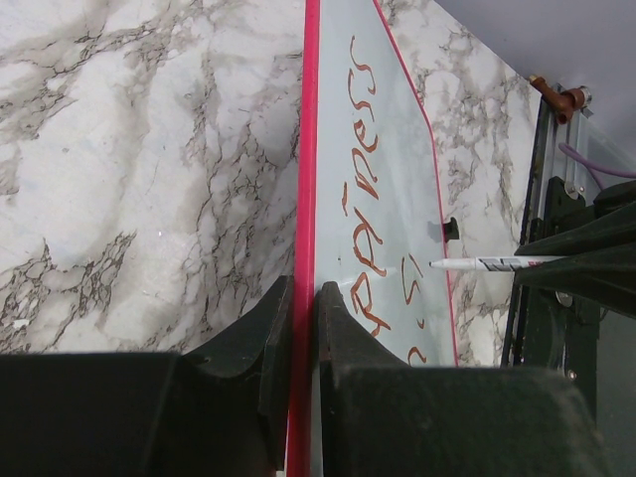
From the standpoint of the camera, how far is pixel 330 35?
0.20 m

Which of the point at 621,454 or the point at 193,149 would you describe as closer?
the point at 193,149

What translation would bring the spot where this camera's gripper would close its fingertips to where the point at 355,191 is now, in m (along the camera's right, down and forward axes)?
(0.024, -0.045, 0.046)

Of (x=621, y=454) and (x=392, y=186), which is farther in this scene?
(x=621, y=454)

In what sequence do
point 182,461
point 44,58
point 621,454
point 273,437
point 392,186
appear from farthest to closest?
point 621,454 > point 44,58 > point 392,186 > point 273,437 > point 182,461

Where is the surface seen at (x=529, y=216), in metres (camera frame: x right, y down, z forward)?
(0.284, -0.037, 0.526)

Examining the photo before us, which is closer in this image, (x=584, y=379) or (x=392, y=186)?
(x=392, y=186)

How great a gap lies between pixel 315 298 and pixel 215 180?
0.23 m

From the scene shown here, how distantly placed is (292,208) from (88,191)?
0.545 ft

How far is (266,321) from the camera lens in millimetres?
100

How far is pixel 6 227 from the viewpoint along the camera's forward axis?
0.26 meters

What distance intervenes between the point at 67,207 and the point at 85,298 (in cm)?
7.0

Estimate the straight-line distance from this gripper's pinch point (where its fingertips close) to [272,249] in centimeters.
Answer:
19.7

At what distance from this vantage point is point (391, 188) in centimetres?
25.4

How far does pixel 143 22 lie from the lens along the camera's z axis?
1.177 ft

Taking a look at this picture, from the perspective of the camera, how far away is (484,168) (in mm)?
515

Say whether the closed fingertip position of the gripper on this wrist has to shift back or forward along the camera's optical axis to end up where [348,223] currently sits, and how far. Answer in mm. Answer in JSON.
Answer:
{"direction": "forward", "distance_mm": 31}

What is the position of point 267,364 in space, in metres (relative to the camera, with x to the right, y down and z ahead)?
(-0.011, 0.024, 0.079)

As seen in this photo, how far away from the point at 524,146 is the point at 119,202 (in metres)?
0.55

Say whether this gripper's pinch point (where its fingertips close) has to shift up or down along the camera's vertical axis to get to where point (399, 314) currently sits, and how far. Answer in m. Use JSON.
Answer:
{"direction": "down", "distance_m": 0.023}

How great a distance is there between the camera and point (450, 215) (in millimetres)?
458

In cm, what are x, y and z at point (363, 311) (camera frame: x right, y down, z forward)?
(2.0, 3.2, 18.0)

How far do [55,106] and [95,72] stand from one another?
1.88 inches

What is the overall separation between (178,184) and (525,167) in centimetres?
48.1

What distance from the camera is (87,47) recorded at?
0.33 m

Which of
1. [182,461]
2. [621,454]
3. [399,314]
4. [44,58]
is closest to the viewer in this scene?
[182,461]

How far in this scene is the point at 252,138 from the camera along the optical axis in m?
0.37
